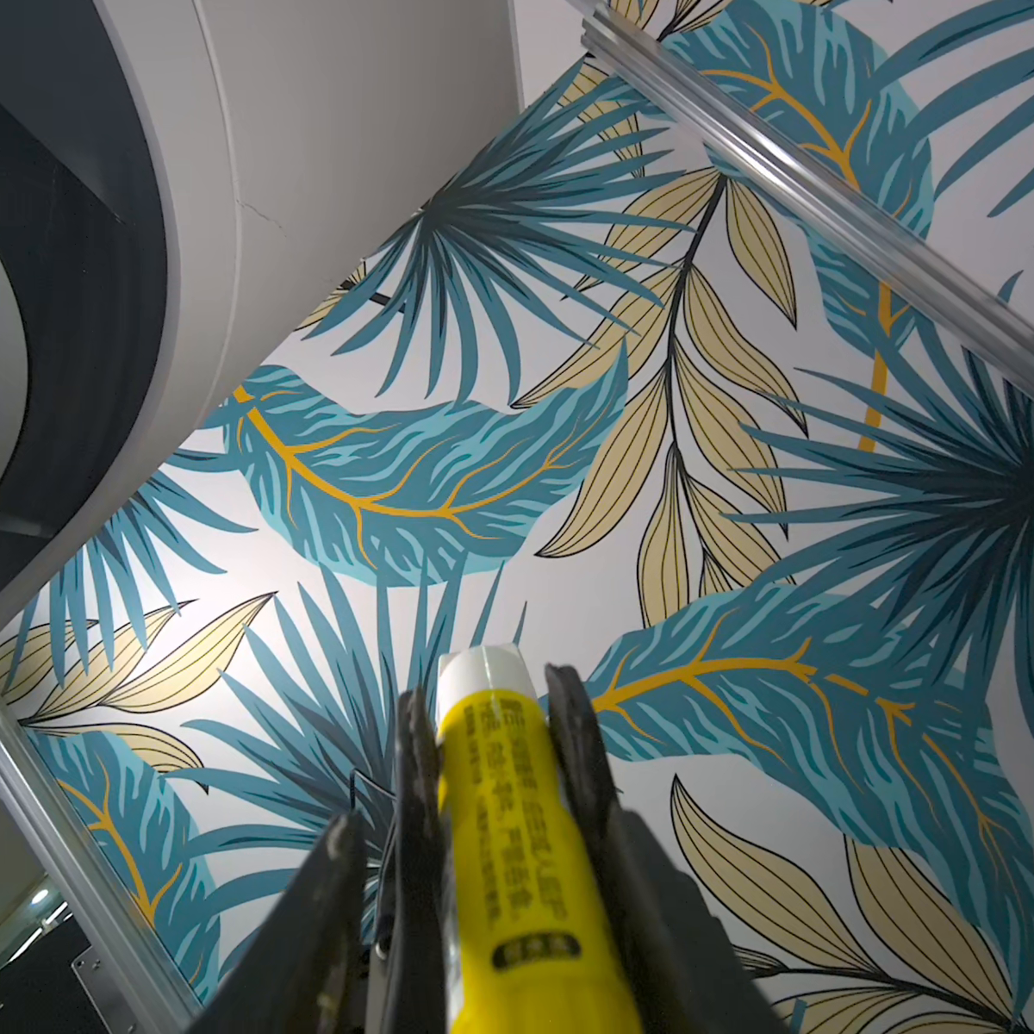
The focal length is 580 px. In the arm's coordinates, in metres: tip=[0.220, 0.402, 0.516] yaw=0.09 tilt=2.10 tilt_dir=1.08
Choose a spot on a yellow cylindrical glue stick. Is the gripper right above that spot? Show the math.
Yellow cylindrical glue stick: at (536, 974)
Going straight down, the gripper lands at: (483, 840)
Offset right in the picture: about -0.001 m
Offset up in the picture: about -0.026 m
Picture right, in the arm's axes = (cos(yaw), sin(yaw)) = (cos(0.09), sin(0.09)) = (0.996, 0.090)
Picture up, in the arm's axes = (-sin(yaw), cos(yaw)) = (-0.090, 0.996)
Move = offset right * picture right + offset up * picture up = -0.001 * (0.996, 0.090) + (-0.026) * (-0.090, 0.996) = (0.001, -0.026) m
New position = tip + move = (0.220, 0.402) + (0.001, -0.026) = (0.221, 0.376) m
Length of the move = sqrt(0.001^2 + (-0.026)^2) = 0.026 m
Lined up (within 0.02 m)? 0.026 >= 0.02, so no
